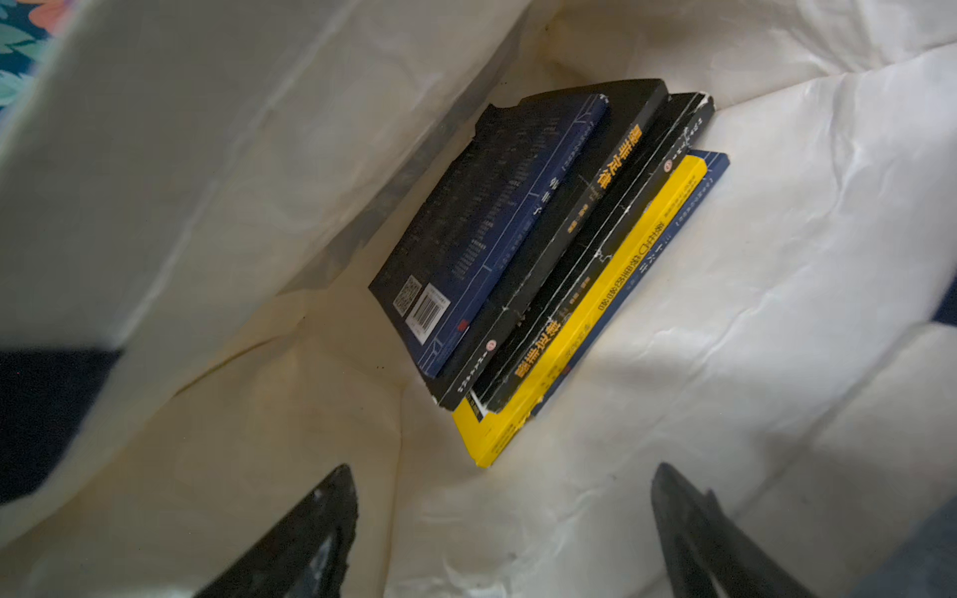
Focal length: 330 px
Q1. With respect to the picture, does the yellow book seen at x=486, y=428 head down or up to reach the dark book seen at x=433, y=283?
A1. up

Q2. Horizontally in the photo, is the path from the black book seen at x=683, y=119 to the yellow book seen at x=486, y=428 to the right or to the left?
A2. left

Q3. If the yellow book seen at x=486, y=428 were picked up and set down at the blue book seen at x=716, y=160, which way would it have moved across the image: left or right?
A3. right

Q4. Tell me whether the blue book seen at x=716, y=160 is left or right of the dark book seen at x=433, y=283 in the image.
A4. right

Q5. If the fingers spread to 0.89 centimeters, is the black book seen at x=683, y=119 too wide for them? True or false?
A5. true

